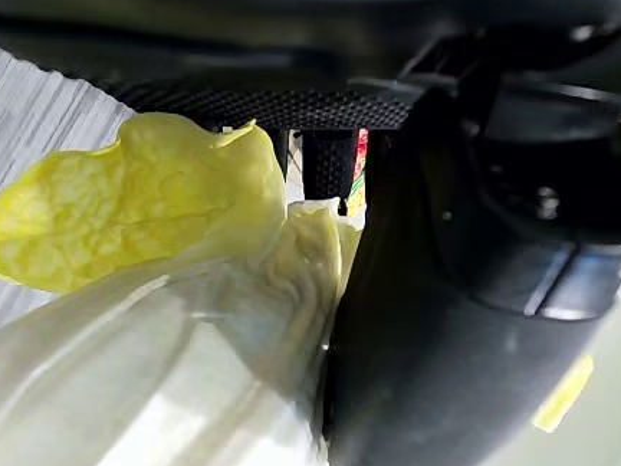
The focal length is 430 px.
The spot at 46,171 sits 105 millimeters from the camera.
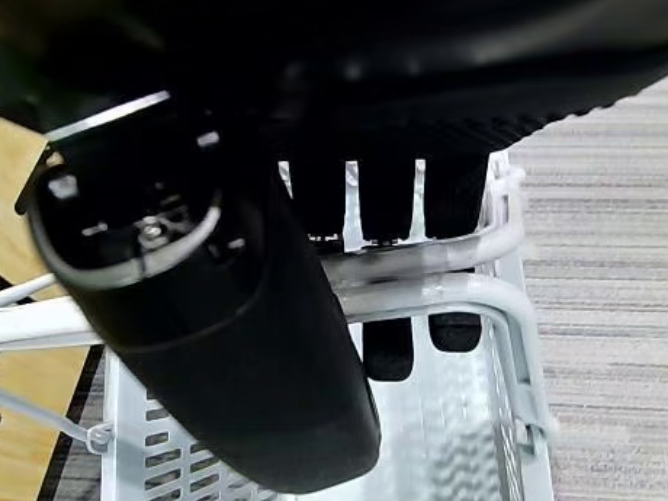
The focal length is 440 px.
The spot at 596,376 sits 599 millimeters from the camera.
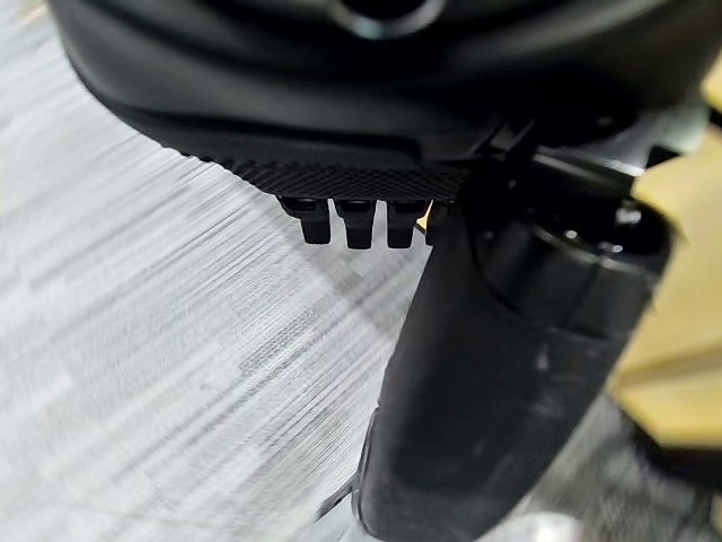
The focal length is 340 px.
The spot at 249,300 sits 671 millimeters from the camera.
